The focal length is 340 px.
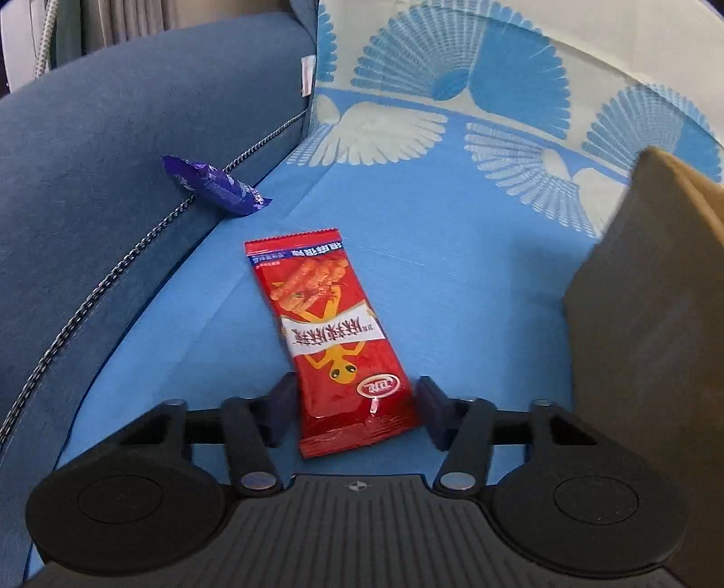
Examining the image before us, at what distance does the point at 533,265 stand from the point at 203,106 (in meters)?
0.276

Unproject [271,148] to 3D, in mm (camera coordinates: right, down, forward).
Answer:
(-90, -160, 313)

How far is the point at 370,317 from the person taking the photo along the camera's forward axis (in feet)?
0.585

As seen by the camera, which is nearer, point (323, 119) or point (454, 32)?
point (454, 32)

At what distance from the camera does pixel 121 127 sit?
0.143 m

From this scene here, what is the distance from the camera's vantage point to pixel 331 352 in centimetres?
16.3

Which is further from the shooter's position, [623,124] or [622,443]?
[623,124]

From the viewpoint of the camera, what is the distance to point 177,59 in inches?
6.76

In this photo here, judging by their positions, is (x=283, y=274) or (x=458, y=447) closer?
(x=458, y=447)

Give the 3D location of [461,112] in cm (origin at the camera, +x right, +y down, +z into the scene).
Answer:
(12.6, -23.5, 35.4)

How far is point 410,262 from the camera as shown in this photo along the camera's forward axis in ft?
0.738

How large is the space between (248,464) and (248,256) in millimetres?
169

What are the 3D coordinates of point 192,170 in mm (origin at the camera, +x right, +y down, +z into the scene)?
(-106, -85, 184)

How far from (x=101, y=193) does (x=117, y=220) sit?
0.075 ft

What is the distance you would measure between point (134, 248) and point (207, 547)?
20.6 centimetres

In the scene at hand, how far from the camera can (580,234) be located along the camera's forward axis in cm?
26.1

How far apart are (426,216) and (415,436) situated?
0.180 m

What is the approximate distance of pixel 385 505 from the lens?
5.1 cm

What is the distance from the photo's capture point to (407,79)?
0.346 metres

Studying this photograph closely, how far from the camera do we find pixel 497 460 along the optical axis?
0.415ft

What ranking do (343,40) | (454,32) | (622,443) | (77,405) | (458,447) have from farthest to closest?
(343,40)
(454,32)
(77,405)
(622,443)
(458,447)

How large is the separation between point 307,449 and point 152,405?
0.090 m

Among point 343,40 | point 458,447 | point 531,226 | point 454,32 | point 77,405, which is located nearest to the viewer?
point 458,447
